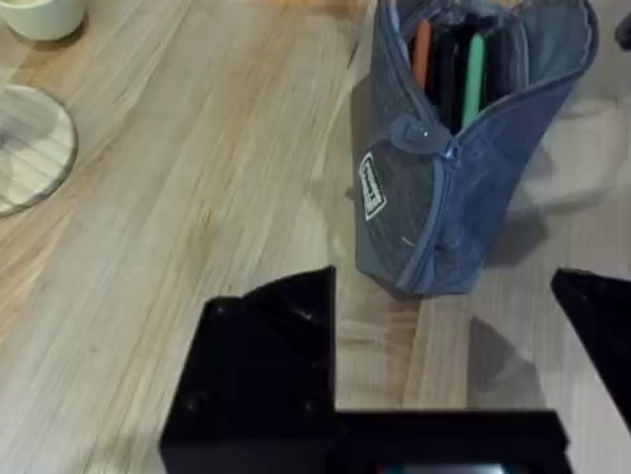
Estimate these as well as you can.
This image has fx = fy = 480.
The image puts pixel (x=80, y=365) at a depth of 275 mm.
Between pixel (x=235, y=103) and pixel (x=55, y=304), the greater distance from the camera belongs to pixel (x=235, y=103).
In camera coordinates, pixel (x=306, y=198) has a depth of 324 mm.
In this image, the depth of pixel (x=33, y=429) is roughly 261 mm.
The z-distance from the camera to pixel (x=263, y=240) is 311 mm.
